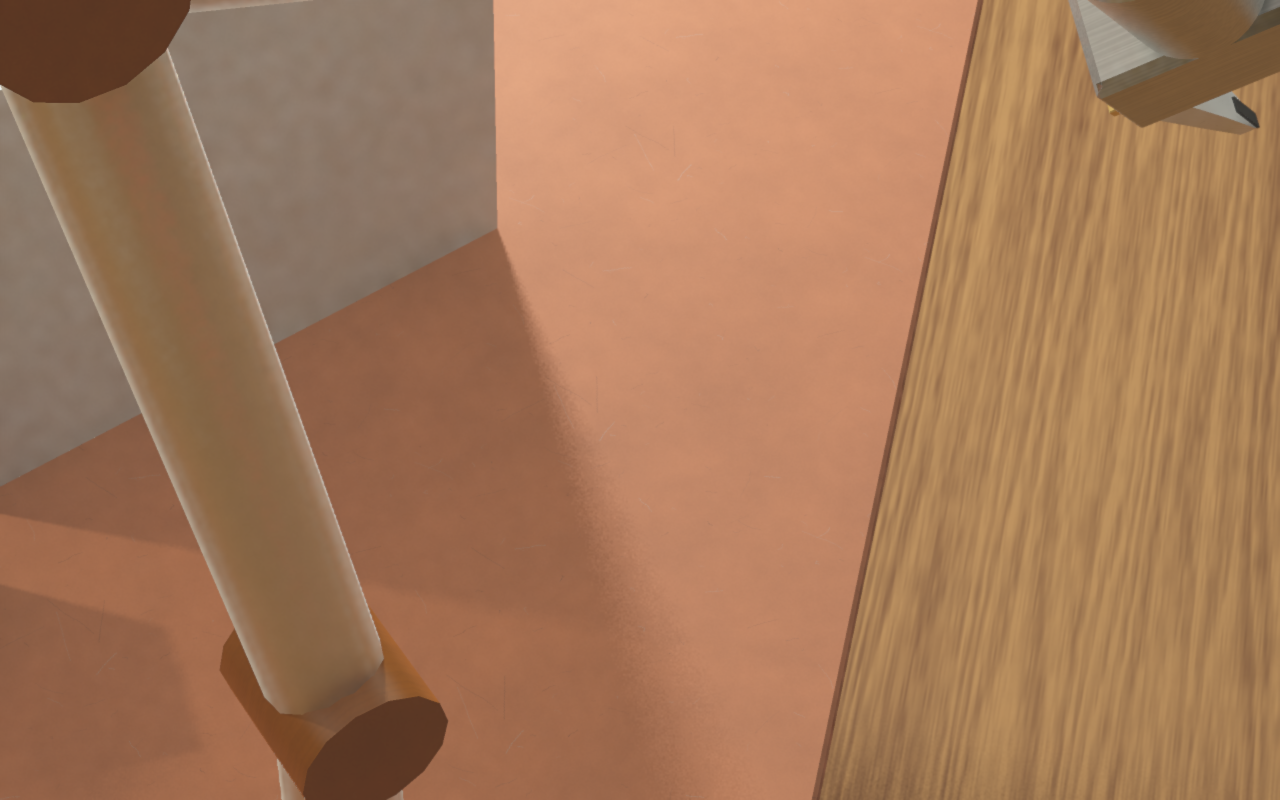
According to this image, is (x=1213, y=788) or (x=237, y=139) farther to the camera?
(x=1213, y=788)

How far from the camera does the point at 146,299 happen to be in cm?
77.7

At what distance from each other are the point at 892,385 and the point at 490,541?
8.34 inches

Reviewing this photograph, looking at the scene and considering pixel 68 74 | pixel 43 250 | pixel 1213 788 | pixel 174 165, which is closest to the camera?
pixel 68 74

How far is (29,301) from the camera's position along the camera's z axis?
1.223m

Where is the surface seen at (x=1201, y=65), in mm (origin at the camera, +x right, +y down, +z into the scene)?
(195, -116, 981)

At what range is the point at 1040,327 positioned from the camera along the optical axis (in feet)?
7.787

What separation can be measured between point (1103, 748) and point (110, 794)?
1.074 meters

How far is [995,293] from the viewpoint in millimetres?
2399

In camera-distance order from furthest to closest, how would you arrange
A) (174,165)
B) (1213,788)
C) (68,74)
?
(1213,788), (174,165), (68,74)

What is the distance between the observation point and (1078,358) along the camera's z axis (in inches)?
92.54

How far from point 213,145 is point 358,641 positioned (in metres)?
0.367

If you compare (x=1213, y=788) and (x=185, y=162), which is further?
(x=1213, y=788)

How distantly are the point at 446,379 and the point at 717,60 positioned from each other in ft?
0.879

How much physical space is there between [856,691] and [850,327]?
0.792 metres

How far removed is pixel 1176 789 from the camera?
2.061 meters

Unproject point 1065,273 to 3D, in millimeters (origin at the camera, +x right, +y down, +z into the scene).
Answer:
(364, -108, 2418)

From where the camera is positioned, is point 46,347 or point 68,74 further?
point 46,347

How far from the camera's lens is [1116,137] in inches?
99.84

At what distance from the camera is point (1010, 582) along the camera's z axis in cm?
218.7

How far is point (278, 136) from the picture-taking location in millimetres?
1261

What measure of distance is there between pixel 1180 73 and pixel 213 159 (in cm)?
45.7

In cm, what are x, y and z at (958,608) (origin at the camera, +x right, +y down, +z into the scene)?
(24.4, 16.0, 216.9)
